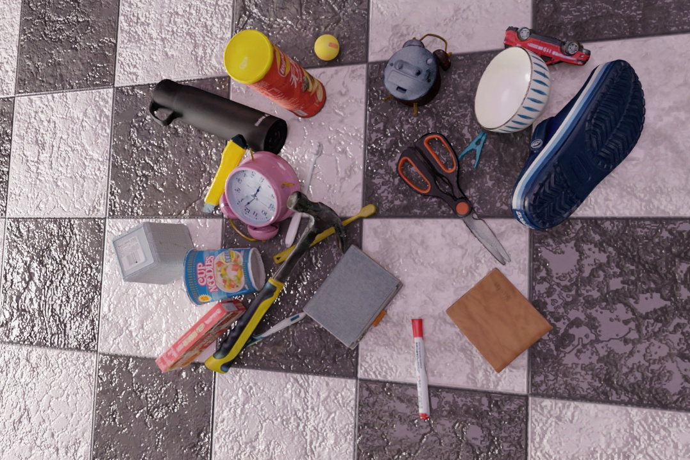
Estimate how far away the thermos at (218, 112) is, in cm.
99.2
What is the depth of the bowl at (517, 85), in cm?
81.8
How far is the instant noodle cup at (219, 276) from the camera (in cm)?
95.6
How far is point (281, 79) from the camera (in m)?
0.84
